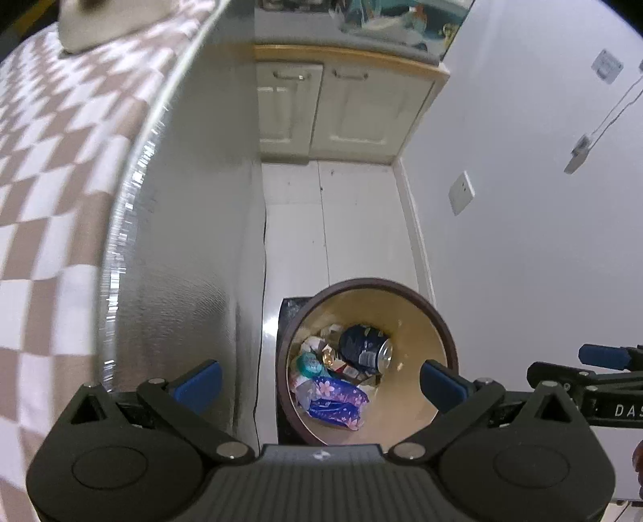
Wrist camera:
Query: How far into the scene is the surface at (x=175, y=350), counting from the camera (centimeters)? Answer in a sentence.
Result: The surface at (x=175, y=350) lies at roughly 18.8 cm from the camera.
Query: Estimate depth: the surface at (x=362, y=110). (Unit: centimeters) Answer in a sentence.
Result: The surface at (x=362, y=110) appears at a camera distance of 84.6 cm.
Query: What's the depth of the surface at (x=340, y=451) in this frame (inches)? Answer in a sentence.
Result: In this image, the depth of the surface at (x=340, y=451) is roughly 2.4 in.
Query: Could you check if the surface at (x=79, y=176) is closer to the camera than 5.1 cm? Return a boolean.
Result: False
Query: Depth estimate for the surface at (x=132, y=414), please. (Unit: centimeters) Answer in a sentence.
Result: The range from the camera to the surface at (x=132, y=414) is 7.8 cm.
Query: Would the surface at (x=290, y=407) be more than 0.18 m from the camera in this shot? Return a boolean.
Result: True
